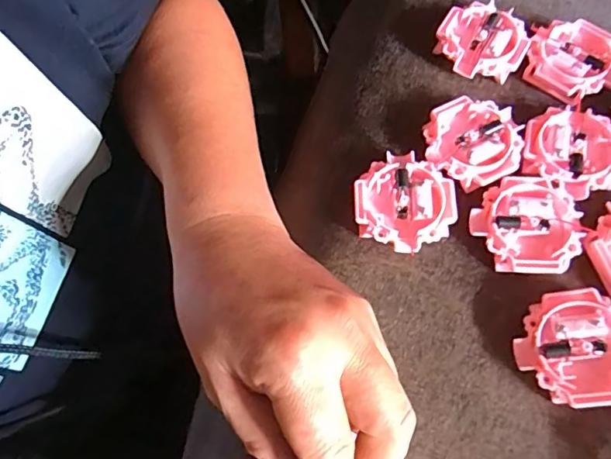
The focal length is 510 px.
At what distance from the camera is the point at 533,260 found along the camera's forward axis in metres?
0.257

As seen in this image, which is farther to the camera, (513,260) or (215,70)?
(215,70)

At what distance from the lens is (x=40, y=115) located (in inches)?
9.92

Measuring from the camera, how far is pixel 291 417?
0.608ft

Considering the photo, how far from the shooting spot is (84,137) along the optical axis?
288 mm

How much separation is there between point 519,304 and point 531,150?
3.35 inches

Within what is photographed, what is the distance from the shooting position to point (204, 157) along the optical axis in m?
0.257

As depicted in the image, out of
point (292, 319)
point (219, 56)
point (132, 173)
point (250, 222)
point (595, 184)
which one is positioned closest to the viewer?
point (292, 319)

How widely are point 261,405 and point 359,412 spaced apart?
0.042m

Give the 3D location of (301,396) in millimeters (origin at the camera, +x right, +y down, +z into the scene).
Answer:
(-2, 60, 184)

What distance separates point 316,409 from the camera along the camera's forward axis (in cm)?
18.4

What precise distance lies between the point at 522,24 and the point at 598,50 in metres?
0.046

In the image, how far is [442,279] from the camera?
0.882ft

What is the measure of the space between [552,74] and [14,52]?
0.284 meters

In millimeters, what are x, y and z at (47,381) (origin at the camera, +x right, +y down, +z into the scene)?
(-166, 98, 329)

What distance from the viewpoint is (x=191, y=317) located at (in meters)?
0.219

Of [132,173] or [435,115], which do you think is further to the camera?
[132,173]

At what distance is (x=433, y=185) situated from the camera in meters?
0.273

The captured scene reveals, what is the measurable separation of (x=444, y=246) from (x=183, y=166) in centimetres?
14.3

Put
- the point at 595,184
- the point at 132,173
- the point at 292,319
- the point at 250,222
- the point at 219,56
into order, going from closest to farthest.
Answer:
1. the point at 292,319
2. the point at 250,222
3. the point at 595,184
4. the point at 219,56
5. the point at 132,173

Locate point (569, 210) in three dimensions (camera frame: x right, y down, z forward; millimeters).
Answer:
(138, -10, 266)

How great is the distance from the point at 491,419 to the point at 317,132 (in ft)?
0.636

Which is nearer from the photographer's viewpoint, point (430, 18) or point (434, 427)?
point (434, 427)
